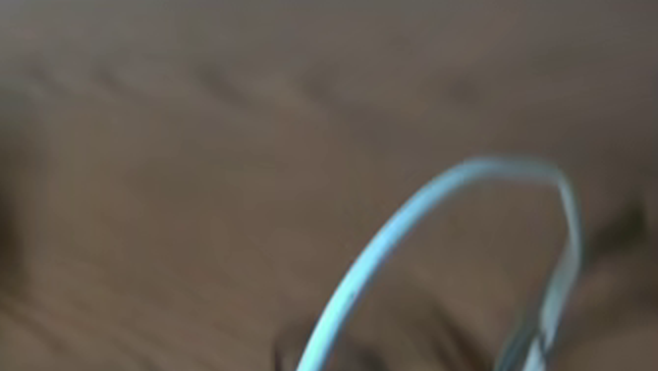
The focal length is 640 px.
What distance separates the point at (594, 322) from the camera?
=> 36.0 cm.
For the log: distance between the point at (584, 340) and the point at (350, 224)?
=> 15.5 cm.
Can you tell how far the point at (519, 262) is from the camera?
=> 38.8 cm.
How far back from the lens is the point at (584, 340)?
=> 35.7 cm.
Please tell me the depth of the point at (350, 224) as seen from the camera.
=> 42.7 cm.
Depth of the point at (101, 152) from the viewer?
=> 51.5 cm.
